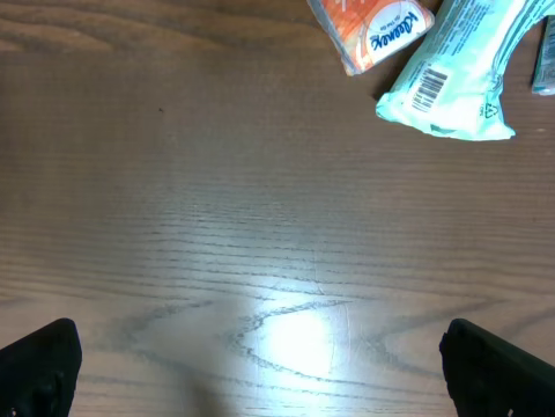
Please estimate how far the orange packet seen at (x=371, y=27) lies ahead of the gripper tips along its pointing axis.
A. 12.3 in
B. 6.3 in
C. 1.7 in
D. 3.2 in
B
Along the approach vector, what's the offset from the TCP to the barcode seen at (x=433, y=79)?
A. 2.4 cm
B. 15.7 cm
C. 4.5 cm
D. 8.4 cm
B
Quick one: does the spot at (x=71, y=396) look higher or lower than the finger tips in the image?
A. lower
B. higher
A
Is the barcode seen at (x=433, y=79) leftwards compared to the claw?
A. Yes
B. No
B
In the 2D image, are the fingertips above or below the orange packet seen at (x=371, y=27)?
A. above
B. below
B
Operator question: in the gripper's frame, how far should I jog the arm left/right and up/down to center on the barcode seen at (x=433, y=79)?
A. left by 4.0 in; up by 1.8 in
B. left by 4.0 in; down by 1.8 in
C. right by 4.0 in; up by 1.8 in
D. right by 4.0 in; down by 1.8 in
C
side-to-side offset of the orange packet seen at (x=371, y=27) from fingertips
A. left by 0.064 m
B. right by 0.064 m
B
